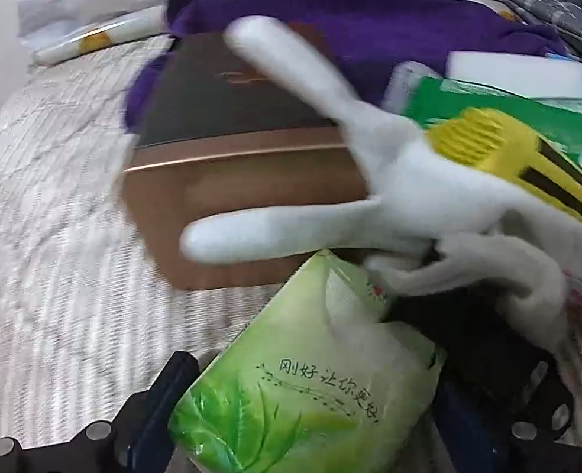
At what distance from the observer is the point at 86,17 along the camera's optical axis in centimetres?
32.4

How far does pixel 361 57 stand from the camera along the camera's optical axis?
196 mm

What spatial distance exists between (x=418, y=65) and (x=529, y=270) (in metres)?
0.160

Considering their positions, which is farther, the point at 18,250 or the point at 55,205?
the point at 55,205

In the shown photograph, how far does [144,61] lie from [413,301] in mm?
340

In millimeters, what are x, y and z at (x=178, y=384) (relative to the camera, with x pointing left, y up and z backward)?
(31, -40, -90)

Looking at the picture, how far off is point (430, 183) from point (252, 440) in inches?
3.10

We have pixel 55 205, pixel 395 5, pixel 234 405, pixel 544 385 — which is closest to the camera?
pixel 234 405

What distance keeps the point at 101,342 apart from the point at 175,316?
0.035m

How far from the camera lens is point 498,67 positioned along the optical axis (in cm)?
15.9

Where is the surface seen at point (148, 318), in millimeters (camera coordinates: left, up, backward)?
(58, -32, -138)

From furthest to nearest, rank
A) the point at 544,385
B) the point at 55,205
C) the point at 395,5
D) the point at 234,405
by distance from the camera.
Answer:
the point at 395,5 > the point at 55,205 > the point at 544,385 > the point at 234,405

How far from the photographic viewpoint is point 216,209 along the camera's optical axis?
0.109 m

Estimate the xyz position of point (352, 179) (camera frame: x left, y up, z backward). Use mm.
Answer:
(-18, 17, -105)

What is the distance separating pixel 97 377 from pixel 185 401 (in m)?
0.069

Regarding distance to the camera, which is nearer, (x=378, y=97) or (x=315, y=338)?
(x=315, y=338)

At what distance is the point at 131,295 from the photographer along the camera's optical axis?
0.474ft

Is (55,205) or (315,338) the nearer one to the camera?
(315,338)

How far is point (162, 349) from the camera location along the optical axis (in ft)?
0.423

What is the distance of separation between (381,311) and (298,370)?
0.028 meters

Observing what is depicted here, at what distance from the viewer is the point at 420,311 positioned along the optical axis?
0.299 feet

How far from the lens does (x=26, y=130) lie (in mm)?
258

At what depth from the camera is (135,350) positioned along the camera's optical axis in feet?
0.422
